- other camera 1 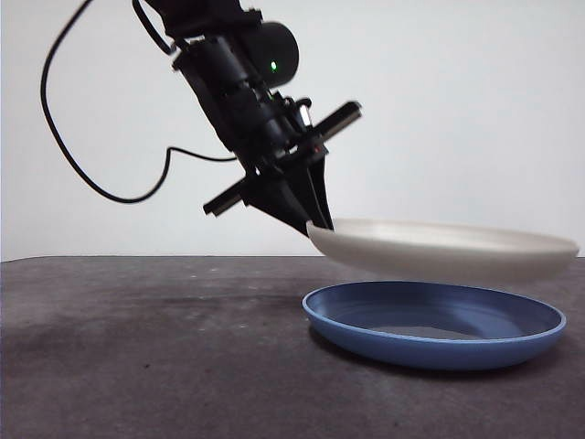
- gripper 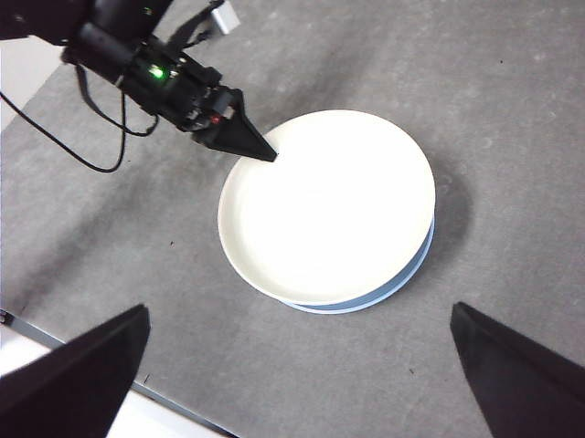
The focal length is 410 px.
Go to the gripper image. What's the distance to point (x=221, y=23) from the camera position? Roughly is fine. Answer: 377mm.
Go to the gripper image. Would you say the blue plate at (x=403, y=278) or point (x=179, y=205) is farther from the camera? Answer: Point (x=179, y=205).
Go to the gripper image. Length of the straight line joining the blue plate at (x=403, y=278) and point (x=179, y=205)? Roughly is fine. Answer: 303mm.
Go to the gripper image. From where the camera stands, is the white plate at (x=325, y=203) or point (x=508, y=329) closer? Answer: Point (x=508, y=329).
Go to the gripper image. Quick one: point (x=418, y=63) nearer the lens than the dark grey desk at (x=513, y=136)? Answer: Nope.
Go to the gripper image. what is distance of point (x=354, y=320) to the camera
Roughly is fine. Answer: 394mm.
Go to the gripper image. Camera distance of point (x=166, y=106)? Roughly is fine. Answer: 360mm.
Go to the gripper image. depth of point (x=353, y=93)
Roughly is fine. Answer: 546mm.
